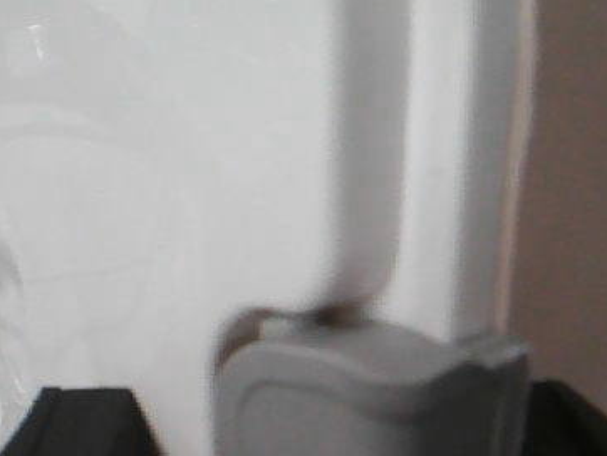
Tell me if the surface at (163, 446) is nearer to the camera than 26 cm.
yes
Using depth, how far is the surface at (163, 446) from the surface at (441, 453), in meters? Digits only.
0.044
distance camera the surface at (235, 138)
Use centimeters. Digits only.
8.4
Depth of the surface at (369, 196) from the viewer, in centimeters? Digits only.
7.8
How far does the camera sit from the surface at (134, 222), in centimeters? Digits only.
10.3
